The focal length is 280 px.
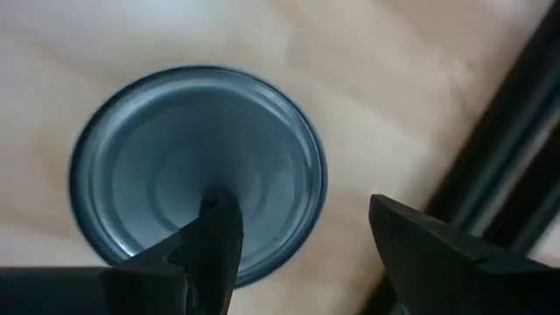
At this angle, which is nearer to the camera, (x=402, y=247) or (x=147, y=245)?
(x=402, y=247)

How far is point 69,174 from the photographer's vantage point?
0.365 ft

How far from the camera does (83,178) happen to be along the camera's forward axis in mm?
110

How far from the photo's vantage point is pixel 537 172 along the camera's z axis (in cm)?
16.2

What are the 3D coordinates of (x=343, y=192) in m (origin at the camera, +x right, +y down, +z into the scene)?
(0.030, 0.016, 0.145)

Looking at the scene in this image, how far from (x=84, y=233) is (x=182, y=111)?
0.066m

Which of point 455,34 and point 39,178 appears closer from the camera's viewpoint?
point 39,178

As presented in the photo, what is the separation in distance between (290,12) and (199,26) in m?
0.036

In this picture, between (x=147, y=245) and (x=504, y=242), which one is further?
(x=504, y=242)

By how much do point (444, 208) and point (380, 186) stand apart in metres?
0.036

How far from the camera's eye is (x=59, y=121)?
0.345 ft

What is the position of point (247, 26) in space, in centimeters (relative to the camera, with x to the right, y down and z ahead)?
(-1.4, -5.2, 11.1)

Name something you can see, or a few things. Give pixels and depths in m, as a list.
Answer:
- lid (175, 167): 0.117 m

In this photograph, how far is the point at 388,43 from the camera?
0.127 metres

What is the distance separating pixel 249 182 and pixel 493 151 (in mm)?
119

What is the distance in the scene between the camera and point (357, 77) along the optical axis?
0.128 metres

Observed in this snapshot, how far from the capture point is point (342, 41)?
122 millimetres

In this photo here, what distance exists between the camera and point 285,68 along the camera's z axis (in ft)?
0.391
